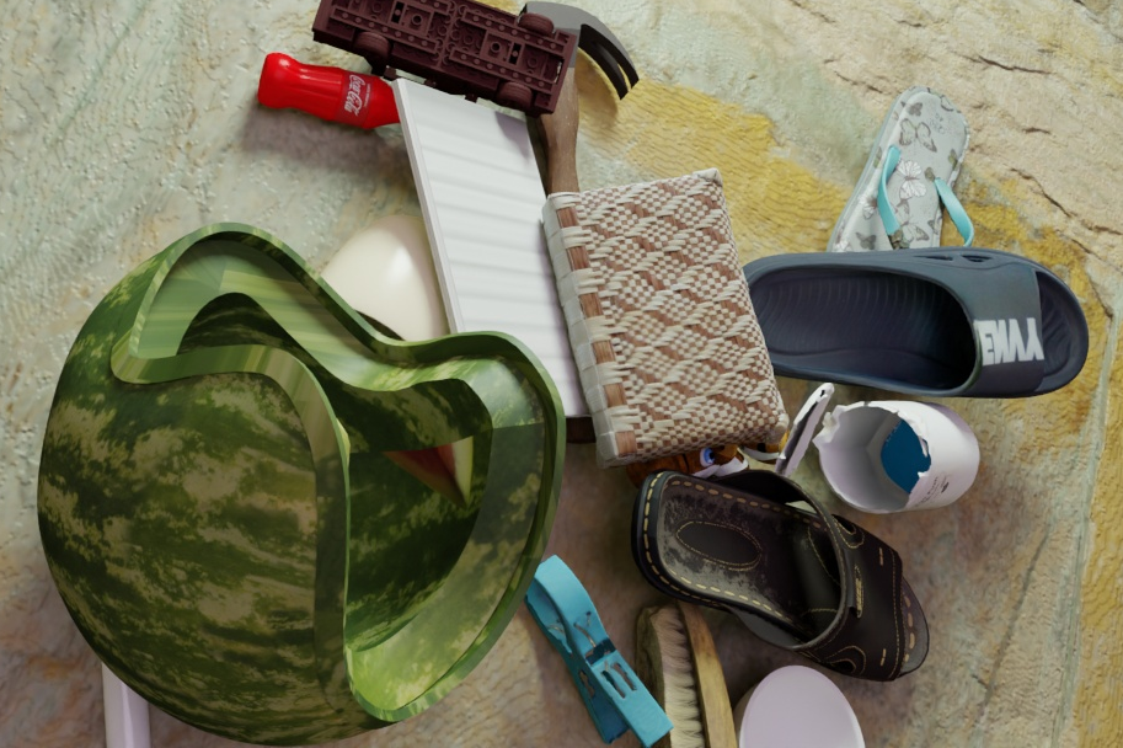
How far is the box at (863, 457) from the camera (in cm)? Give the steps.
Opposite edges: (788, 436), (977, 473)
True span: about 12.9 cm
Apparent span = sqrt((977 - 788)^2 + (473 - 436)^2) = 193 px
Focal length: about 1130 px
Distance from the camera = focal length * true span / apparent span = 1130 * 12.9 / 193 = 75.5 cm
